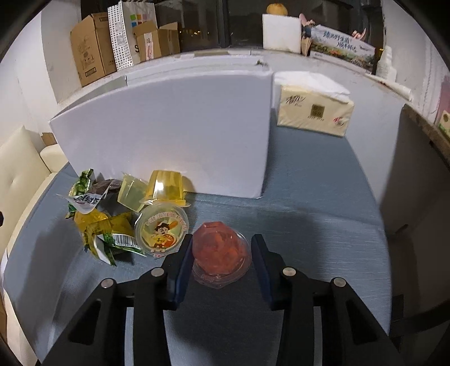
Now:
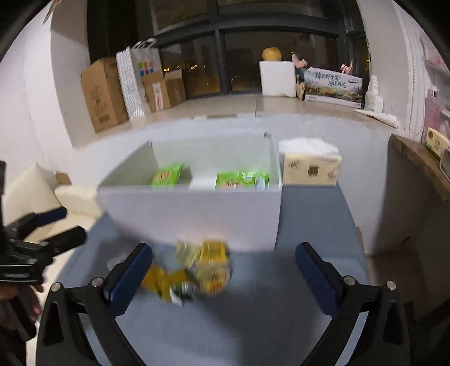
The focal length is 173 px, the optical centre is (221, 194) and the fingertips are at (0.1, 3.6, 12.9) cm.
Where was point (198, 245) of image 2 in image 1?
[149, 177]
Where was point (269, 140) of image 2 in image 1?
[262, 67]
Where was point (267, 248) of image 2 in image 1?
[250, 194]
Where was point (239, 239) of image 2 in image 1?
[206, 173]
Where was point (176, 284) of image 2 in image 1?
[106, 233]
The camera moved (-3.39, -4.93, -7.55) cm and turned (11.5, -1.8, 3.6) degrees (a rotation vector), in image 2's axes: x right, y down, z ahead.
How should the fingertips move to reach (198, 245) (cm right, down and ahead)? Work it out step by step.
Match in image 1: (149, 177)
Lens distortion: small
With the camera's turn undone = (149, 177) rotated by (-11.5, 1.8, -3.6) degrees = (155, 216)
Shift in x = 155 − 198 = -43 px
Pixels from centre = 155 − 221 = -66 px
Depth = (focal length × move right − pixels from centre × move ahead) / shift = (173 × (-3.39) − (-66) × (-7.55)) / (-43) = (-586.47 − 498.3) / (-43) = -1084.77 / (-43) = 25.2 cm
Right of the camera ≈ -3.4 cm
Down from the camera ≈ 7.6 cm
From the fingertips = (right, down, depth) − fingertips = (-3.4, 7.6, 25.2) − (0.1, 3.6, 12.9) = (-3.5, 4.0, 12.3) cm
Between the fingers? no
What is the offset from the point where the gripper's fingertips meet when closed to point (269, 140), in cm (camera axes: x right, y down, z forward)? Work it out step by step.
Match in image 1: (262, 67)
Lens distortion: too large to triangulate
Depth by eye ≈ 33.2 cm
Right of the camera ≈ 9.6 cm
Down from the camera ≈ -11.1 cm
From the fingertips = (right, down, depth) − fingertips = (9.6, -11.1, 33.2) − (0.1, 3.6, 12.9) = (9.5, -14.7, 20.3) cm
Between the fingers? no
